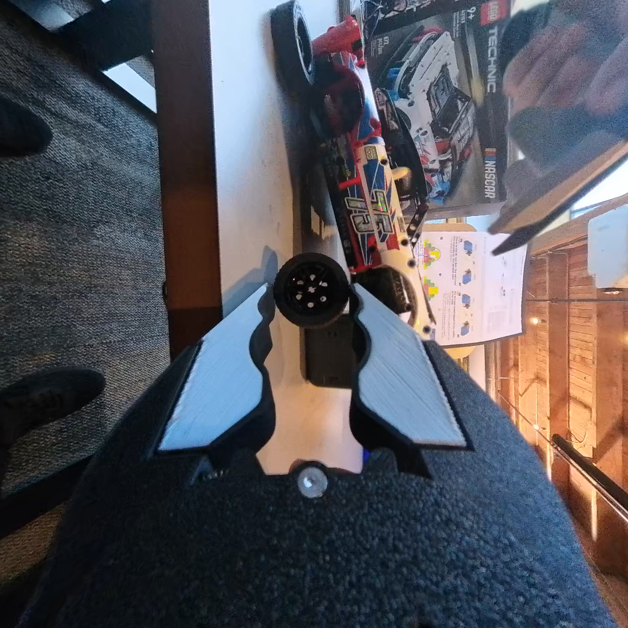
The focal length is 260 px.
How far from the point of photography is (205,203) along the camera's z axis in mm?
117

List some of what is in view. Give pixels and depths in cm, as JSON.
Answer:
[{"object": "car", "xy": [367, 203], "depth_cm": 19.1}, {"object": "printed sheet", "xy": [476, 288], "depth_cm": 67.6}, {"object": "open wheel arch", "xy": [391, 292], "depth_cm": 18.6}, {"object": "small black wheel", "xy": [311, 295], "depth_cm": 14.8}]

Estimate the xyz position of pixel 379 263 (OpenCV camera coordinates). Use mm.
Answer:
(47, -36, 188)

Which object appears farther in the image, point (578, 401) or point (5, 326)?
point (578, 401)

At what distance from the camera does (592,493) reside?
12.293 ft

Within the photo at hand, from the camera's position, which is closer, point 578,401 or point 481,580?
point 481,580

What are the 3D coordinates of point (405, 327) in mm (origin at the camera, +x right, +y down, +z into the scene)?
(35, 5, 102)

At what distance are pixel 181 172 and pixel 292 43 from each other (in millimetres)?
124

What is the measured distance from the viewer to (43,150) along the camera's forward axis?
1.926ft

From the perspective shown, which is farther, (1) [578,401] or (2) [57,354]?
(1) [578,401]

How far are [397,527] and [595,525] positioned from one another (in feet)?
20.113

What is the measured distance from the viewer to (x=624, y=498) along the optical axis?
119.15 inches

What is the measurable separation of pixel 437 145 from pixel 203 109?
1.849 feet

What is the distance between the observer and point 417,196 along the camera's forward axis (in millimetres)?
201

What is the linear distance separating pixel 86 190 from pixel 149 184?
0.201m

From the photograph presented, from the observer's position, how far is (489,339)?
27.99 inches

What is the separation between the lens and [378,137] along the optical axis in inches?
7.67

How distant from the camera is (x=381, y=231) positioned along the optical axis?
0.620ft
